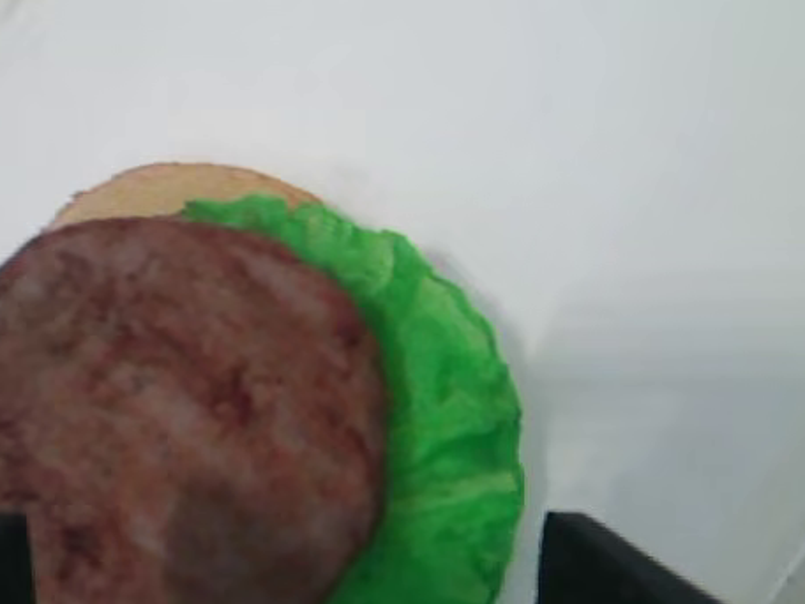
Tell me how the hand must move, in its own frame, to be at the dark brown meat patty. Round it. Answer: Left 2 centimetres / up 1 centimetre / forward 4 centimetres.
